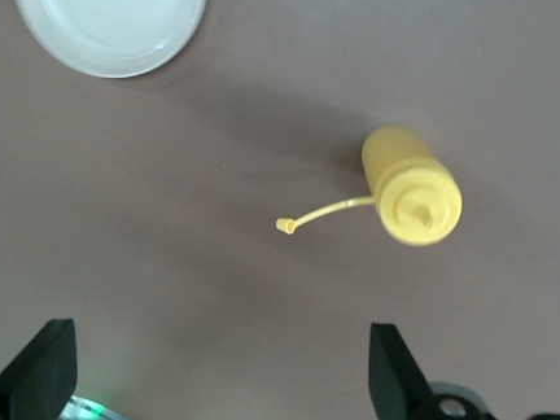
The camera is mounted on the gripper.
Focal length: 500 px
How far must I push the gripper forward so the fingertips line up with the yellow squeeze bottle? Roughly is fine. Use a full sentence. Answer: To be level with the yellow squeeze bottle, the gripper must still advance 207 millimeters.
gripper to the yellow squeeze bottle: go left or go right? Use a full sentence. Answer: From the hand's current position, the yellow squeeze bottle is to the right.
